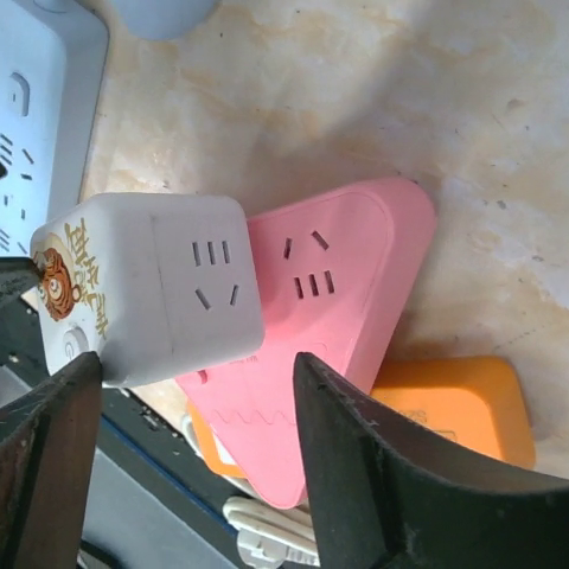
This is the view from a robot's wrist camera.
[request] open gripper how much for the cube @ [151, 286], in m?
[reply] 0.072 metres
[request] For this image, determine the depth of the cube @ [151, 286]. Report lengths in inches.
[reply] 5.7 inches
